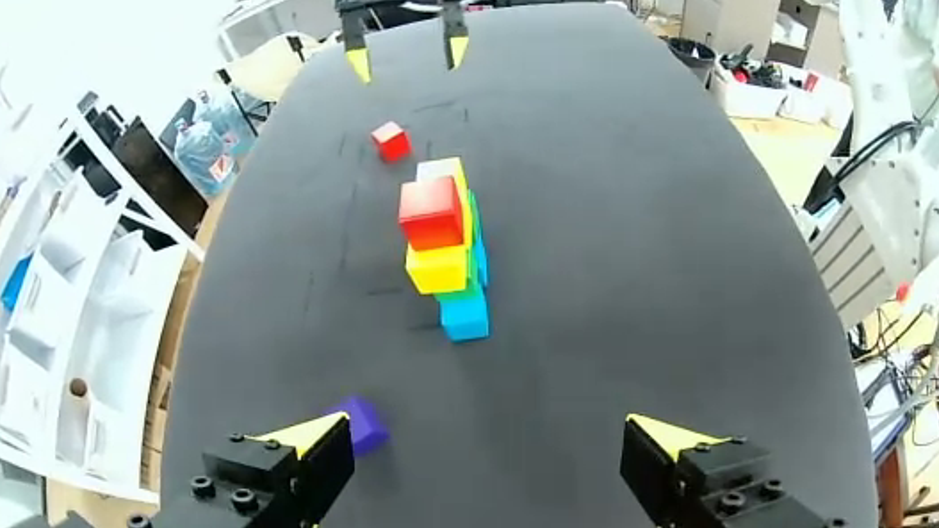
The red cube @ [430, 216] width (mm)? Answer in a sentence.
A gripper closing on the red cube @ [430, 216] needs an opening of about 34 millimeters.
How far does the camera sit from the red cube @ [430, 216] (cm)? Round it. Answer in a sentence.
The distance between the lens and the red cube @ [430, 216] is 20 centimeters.
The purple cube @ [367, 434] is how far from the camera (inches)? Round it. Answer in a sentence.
From where the picture was taken, the purple cube @ [367, 434] is about 9 inches away.
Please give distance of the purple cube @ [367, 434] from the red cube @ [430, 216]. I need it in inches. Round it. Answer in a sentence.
The distance from the purple cube @ [367, 434] to the red cube @ [430, 216] is 6 inches.
